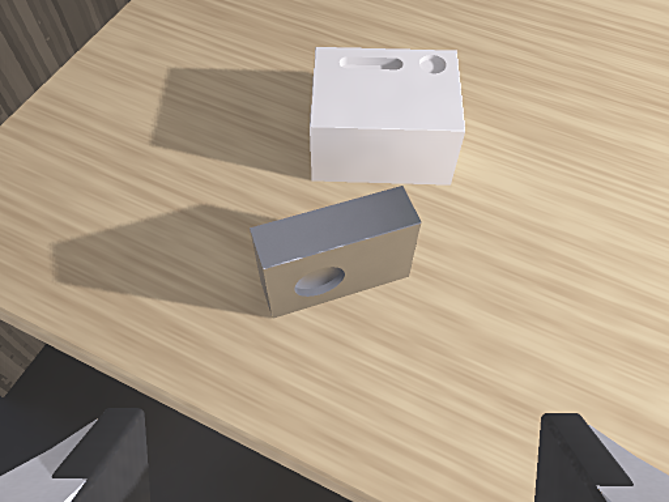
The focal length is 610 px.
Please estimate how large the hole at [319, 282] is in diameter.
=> About 3.0 cm.
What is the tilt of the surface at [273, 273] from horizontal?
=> About 89 deg.
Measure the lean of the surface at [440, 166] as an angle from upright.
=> About 0 deg.
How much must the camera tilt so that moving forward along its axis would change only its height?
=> About 31 deg.
